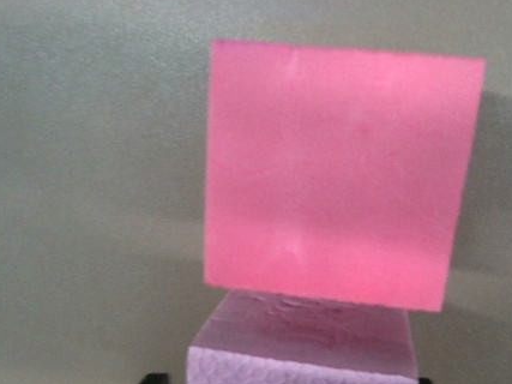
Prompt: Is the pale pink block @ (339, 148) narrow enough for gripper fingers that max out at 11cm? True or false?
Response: True.

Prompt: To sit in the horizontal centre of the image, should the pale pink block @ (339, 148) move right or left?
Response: Left.

